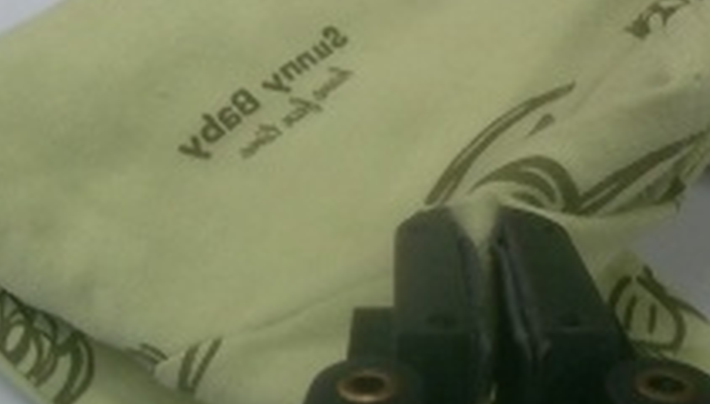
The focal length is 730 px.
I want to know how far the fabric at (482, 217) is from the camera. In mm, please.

About 111 mm from the camera.

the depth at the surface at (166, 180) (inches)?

6.0 in, roughly.

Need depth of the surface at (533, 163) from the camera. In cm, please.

Maybe 12.0 cm.

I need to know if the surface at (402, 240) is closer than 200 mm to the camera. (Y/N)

Y

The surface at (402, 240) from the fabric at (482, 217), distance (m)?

Close to 0.018 m.

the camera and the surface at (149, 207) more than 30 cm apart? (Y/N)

N

